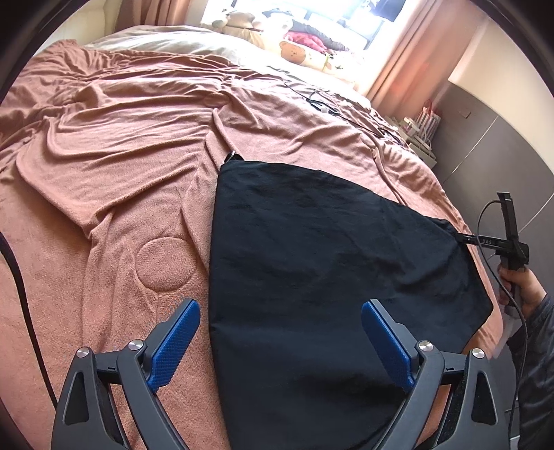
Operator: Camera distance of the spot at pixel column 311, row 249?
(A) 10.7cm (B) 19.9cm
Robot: (B)
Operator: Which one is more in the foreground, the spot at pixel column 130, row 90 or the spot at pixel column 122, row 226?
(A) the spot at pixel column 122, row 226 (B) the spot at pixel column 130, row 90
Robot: (A)
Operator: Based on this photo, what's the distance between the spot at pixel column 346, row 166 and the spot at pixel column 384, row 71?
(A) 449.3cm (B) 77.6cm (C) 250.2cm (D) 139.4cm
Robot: (D)
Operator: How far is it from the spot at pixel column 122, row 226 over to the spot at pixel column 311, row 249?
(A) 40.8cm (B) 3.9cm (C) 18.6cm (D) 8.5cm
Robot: (C)
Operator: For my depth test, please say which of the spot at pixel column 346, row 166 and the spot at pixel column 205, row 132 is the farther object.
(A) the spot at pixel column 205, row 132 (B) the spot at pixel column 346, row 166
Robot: (B)
